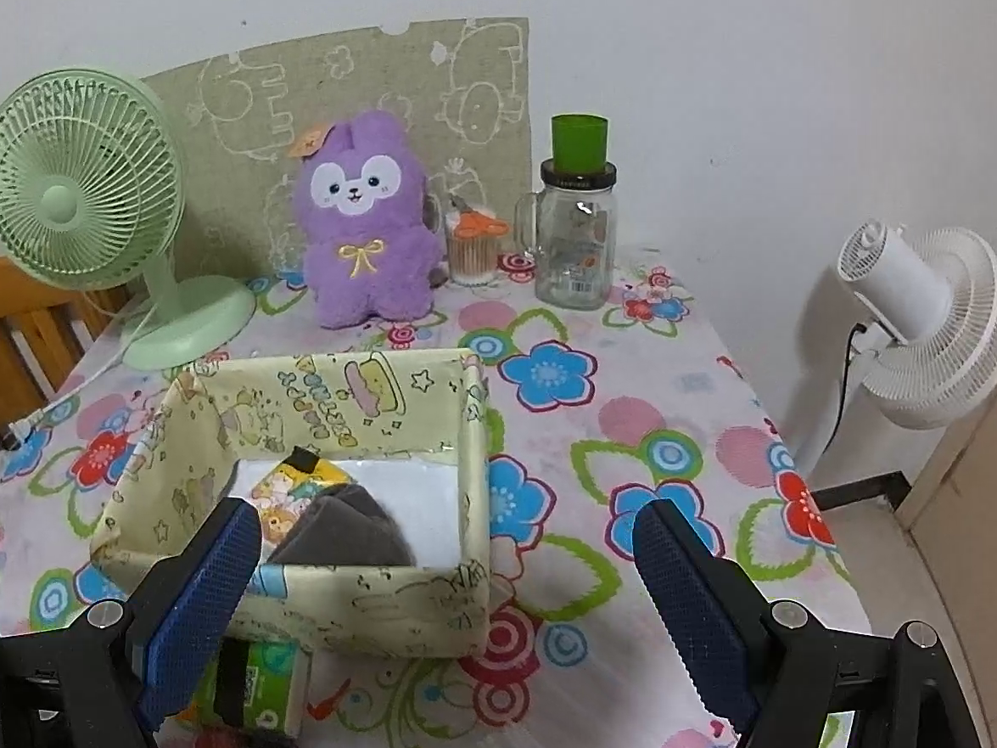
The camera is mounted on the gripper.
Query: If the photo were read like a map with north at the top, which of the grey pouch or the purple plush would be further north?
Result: The purple plush.
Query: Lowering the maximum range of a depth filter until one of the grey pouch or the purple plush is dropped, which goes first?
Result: The purple plush.
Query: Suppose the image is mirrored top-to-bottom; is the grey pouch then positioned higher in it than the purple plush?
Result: Yes.
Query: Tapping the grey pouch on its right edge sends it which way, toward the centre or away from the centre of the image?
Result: Away from the centre.
